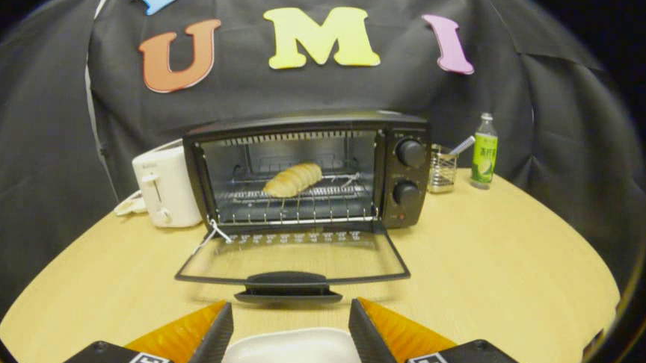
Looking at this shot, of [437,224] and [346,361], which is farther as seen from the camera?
[437,224]

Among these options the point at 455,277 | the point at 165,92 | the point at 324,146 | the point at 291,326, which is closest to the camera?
the point at 291,326

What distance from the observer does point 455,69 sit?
0.675m

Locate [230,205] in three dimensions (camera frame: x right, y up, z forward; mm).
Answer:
(-149, -41, 376)

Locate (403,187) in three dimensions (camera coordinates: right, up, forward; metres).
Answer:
(0.105, -0.007, 0.310)

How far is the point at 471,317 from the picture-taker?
18.1 centimetres

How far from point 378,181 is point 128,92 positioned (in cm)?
87.0

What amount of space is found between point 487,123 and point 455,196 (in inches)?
8.86

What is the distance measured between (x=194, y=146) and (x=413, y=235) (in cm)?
33.9

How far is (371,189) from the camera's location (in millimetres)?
333

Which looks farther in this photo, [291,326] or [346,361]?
[291,326]

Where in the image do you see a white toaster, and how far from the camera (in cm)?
(167, 187), 34.6 cm

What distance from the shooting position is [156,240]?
34.5 centimetres

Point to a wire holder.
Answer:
(443, 168)

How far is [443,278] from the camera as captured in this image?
0.246 metres

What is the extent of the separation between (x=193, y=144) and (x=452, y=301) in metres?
0.379

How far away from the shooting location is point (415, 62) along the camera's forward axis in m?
0.675

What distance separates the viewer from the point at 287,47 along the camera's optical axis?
64.7 centimetres

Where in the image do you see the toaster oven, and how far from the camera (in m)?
(306, 123), 0.285 m

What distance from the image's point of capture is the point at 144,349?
0.184 ft
